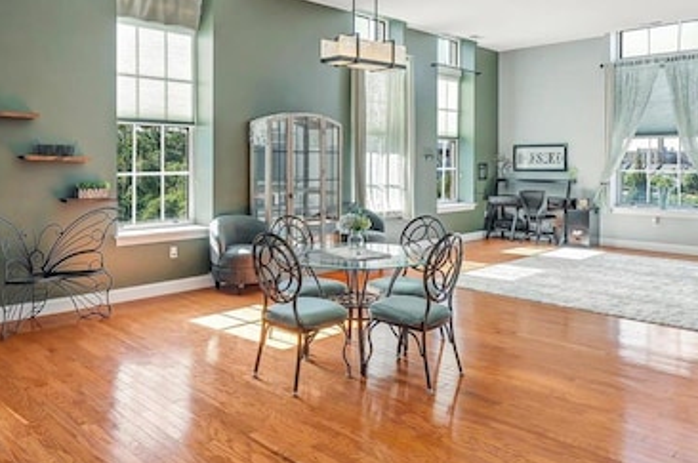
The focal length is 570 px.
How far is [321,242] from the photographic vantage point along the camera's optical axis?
21.8 ft

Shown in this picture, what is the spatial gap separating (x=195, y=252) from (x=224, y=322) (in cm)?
136

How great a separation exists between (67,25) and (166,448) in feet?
12.6

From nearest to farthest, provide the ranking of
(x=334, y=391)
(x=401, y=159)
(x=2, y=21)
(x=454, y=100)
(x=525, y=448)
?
(x=525, y=448), (x=334, y=391), (x=2, y=21), (x=401, y=159), (x=454, y=100)

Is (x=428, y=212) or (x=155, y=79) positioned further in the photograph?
(x=428, y=212)

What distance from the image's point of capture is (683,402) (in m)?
3.49

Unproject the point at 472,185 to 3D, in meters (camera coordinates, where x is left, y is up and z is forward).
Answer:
(-2.11, 0.84, 10.13)

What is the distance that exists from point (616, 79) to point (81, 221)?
823 cm

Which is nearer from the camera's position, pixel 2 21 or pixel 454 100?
pixel 2 21

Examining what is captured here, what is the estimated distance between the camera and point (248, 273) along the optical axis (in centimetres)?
560

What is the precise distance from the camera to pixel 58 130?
474cm

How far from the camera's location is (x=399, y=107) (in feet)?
26.6

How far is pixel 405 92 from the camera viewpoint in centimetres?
816

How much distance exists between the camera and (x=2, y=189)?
4454 mm

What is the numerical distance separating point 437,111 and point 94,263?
236 inches

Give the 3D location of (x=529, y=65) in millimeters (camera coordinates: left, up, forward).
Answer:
(-3179, 2995, 10203)

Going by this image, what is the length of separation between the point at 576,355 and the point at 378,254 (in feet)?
5.29

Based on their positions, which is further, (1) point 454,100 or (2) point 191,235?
(1) point 454,100

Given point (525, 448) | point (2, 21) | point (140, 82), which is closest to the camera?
point (525, 448)

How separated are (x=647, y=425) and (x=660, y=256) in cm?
630

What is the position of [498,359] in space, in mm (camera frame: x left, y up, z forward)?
(-1009, -858, 4118)

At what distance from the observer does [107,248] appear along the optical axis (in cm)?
516

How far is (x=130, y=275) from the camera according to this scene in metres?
5.34
